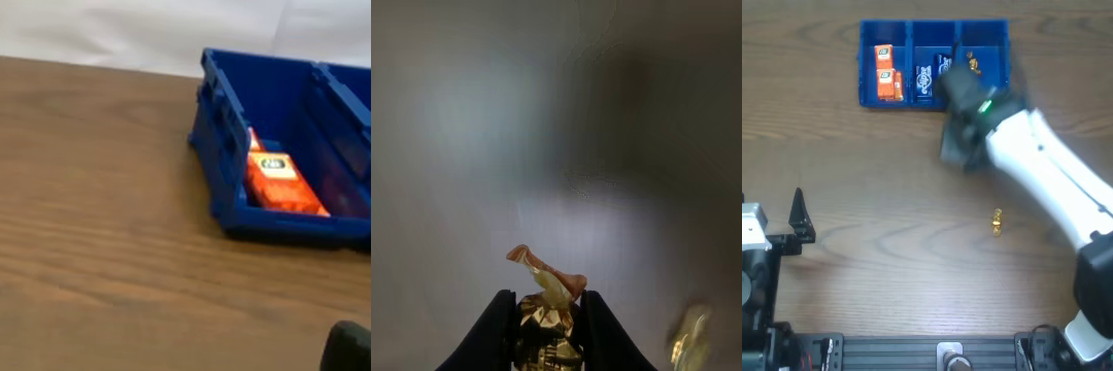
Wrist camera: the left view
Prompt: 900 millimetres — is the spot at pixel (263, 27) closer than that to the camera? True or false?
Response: True

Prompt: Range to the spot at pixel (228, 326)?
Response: Roughly 339 millimetres.

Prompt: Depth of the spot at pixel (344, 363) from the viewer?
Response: That's 95 millimetres.

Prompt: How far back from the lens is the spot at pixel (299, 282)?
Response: I'd say 387 millimetres.

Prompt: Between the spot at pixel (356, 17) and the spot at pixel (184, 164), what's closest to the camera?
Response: The closer one is the spot at pixel (184, 164).

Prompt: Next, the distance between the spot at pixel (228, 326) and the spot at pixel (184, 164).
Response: It's about 171 millimetres.

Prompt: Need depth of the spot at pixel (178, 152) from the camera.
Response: That's 489 millimetres.

